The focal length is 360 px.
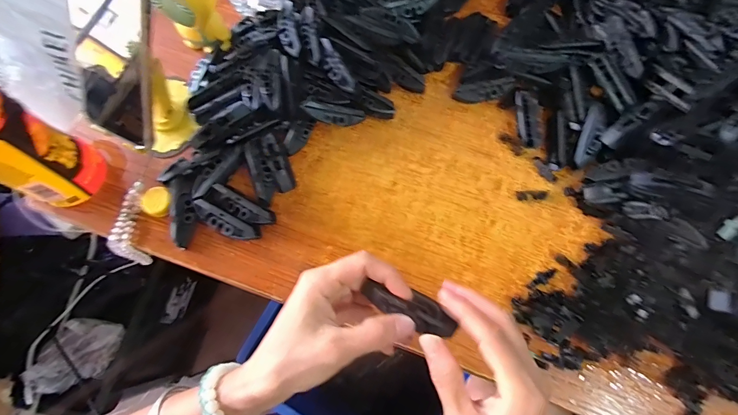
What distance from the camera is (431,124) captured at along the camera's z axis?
1.366 ft

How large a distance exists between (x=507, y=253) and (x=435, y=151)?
13.4 cm

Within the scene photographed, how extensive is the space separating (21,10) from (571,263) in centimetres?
82.0

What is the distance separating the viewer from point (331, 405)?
0.663m

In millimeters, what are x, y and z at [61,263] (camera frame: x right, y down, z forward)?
(-579, 106, 681)

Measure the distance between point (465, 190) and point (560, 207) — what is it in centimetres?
10.4

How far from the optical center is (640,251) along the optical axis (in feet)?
1.145

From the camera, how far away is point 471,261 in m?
0.371

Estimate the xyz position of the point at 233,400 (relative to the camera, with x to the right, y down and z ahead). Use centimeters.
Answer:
(-9.0, 12.7, 23.9)

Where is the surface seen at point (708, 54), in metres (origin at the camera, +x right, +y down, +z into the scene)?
(0.351, -0.158, 0.373)

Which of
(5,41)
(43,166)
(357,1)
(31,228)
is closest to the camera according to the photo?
(43,166)

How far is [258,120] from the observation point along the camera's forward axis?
0.388m

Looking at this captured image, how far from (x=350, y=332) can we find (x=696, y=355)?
1.092ft

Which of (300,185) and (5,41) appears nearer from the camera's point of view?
(300,185)

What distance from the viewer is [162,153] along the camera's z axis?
39.4 cm

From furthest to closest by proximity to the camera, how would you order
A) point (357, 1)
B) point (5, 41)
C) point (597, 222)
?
1. point (5, 41)
2. point (357, 1)
3. point (597, 222)

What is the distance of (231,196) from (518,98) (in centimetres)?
32.6

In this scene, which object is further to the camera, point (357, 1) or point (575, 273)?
point (357, 1)

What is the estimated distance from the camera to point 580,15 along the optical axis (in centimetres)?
44.9

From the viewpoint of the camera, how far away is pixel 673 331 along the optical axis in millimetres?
325

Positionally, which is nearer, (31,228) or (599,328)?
(599,328)

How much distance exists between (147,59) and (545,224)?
415mm

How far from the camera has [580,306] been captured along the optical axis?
343 millimetres
